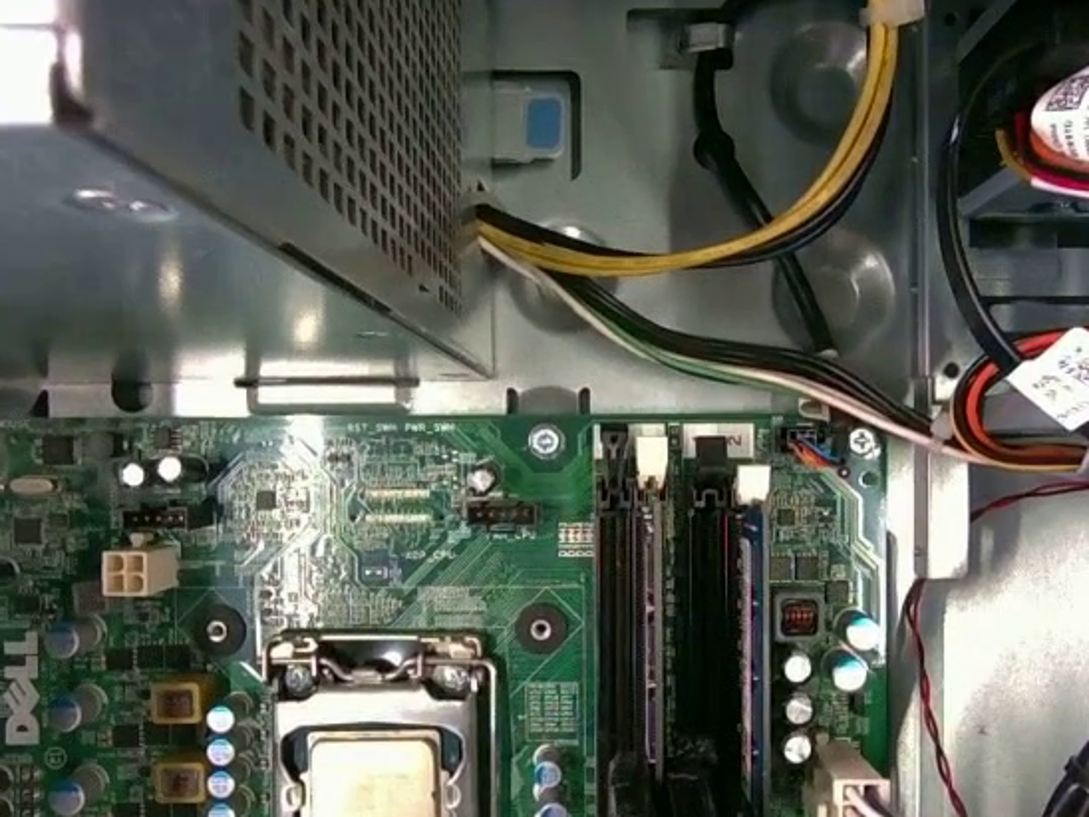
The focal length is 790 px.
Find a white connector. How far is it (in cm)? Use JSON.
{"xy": [843, 772], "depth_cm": 16.3}
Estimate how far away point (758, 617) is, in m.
0.164
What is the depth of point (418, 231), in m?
0.116
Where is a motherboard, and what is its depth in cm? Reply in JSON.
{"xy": [297, 656], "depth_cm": 17.9}
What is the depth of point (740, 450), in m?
0.180
